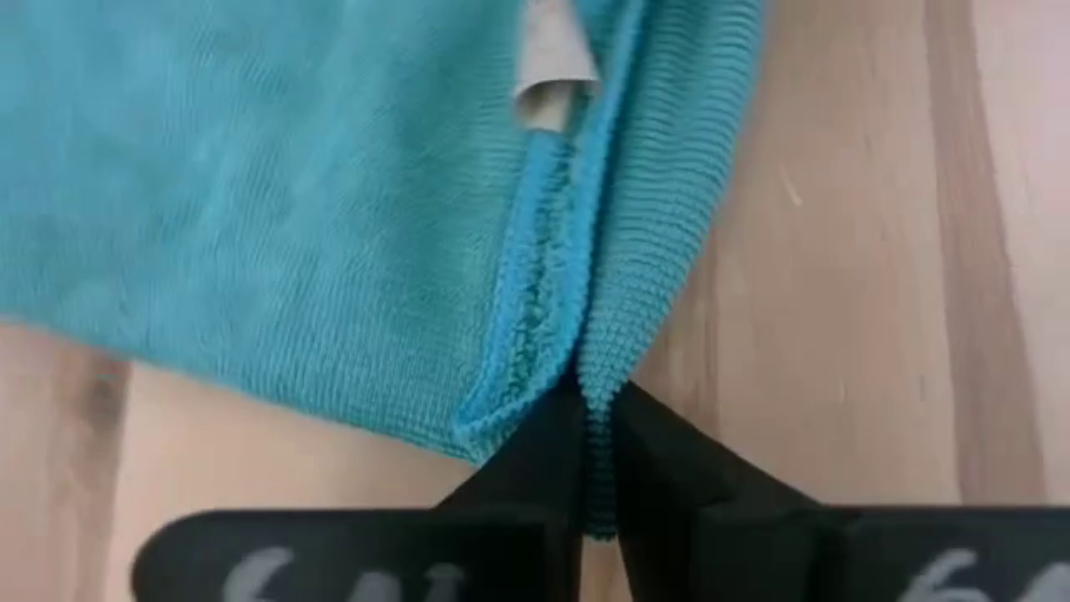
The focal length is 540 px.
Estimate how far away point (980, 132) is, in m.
0.10
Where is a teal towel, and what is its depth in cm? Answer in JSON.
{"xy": [298, 224], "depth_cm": 11.3}
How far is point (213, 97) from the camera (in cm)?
12.0
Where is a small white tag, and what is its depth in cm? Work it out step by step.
Pixel: (555, 51)
Endpoints: (520, 59), (596, 70)
Size in the image = sqrt((596 - 520)**2 + (70 - 59)**2) = 77 px
Physical size ~ 1.6 cm
Depth = focal length * physical size / size in the image = 540 * 1.6 / 77 = 11.2 cm
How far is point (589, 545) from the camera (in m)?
0.10
